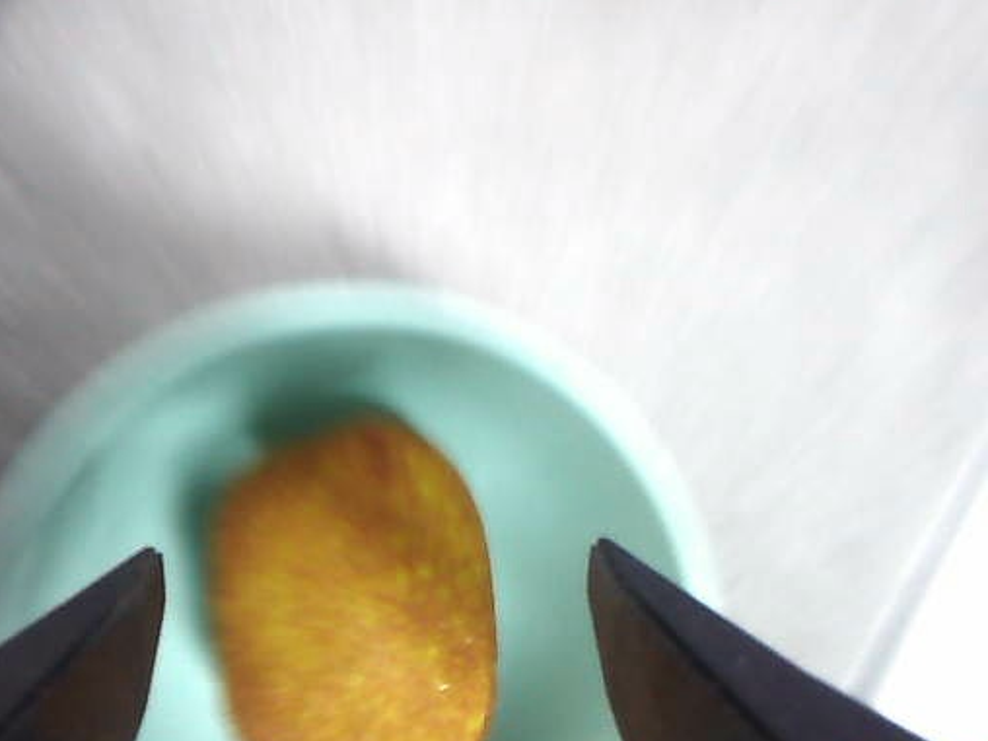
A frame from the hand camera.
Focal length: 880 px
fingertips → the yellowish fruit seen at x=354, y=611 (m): 0.033
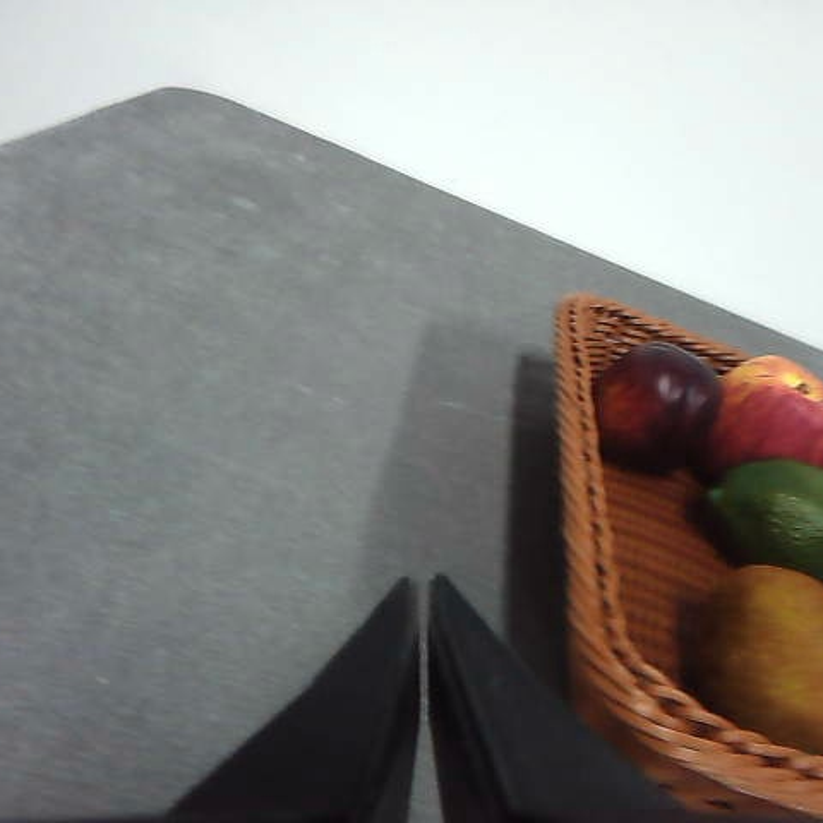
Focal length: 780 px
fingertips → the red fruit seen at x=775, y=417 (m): 0.305
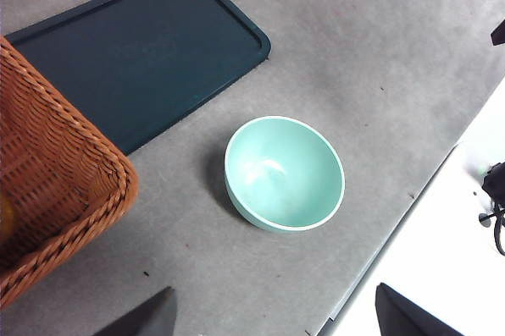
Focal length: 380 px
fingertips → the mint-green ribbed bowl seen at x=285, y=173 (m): 0.303
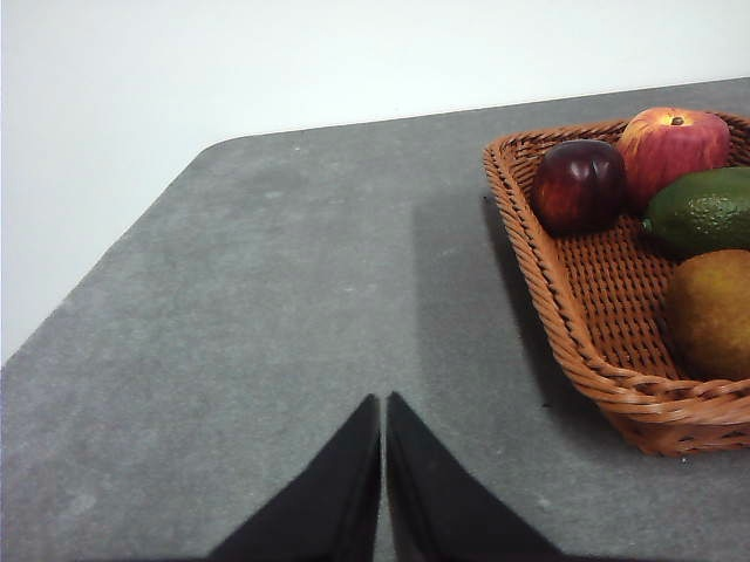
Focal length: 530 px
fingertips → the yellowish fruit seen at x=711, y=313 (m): 0.184
